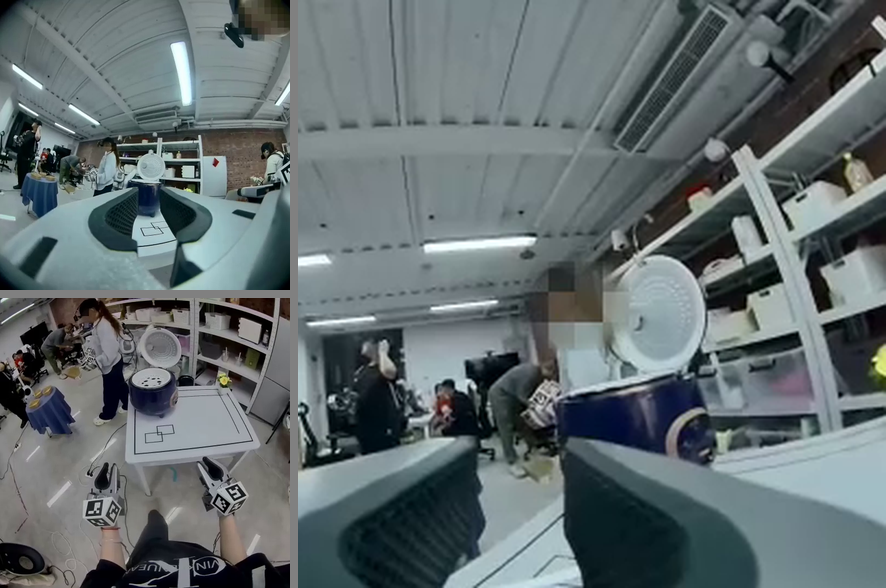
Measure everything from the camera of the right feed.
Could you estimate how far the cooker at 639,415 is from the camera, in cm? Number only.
49.9

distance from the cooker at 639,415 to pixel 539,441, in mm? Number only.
3739

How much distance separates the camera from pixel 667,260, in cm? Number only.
73.3

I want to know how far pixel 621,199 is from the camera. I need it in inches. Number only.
150.3

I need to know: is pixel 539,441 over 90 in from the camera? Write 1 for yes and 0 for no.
1

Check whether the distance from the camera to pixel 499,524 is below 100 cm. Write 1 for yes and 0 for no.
0

